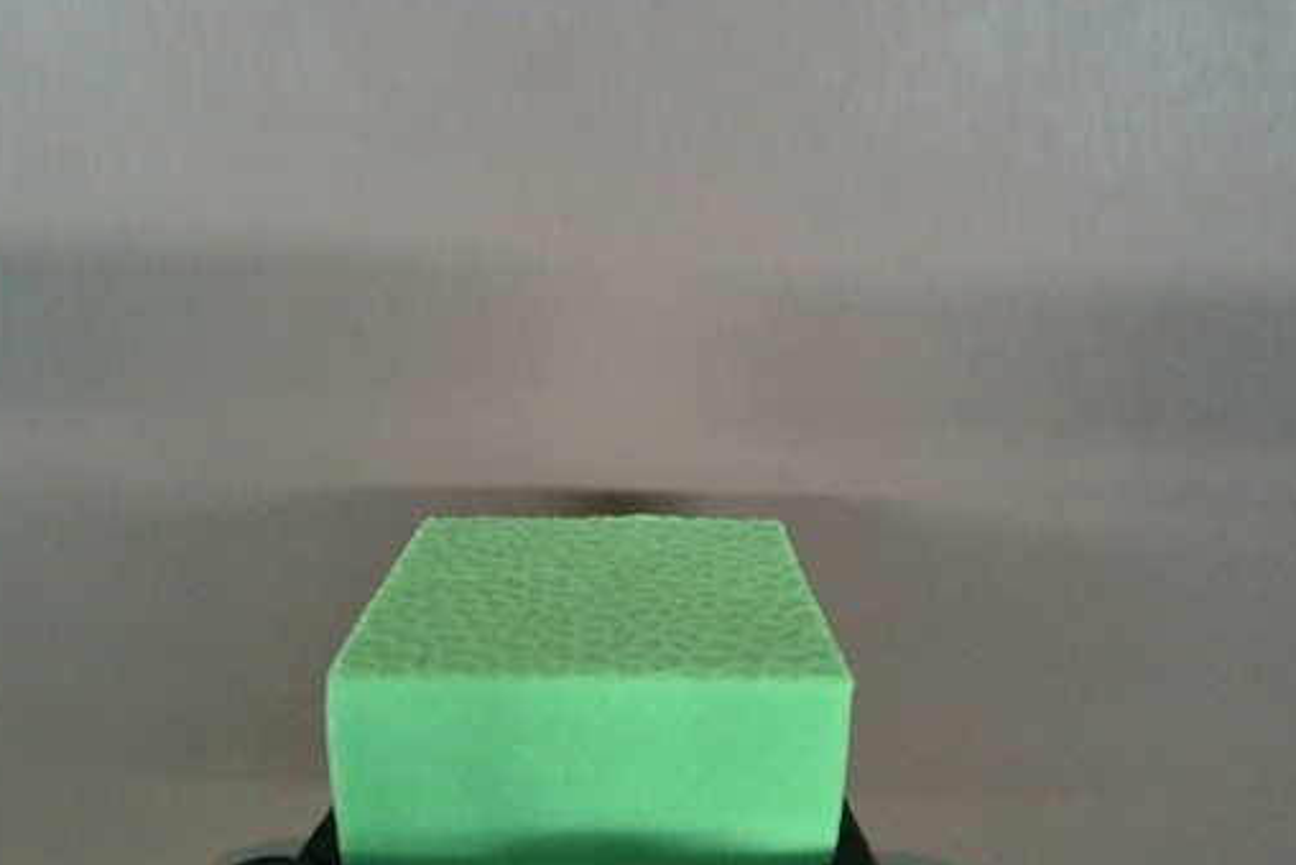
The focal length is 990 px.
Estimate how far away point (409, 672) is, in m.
0.109
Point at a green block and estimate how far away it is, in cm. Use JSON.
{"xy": [590, 713], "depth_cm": 11.0}
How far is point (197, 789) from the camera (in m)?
0.218
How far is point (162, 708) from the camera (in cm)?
21.3
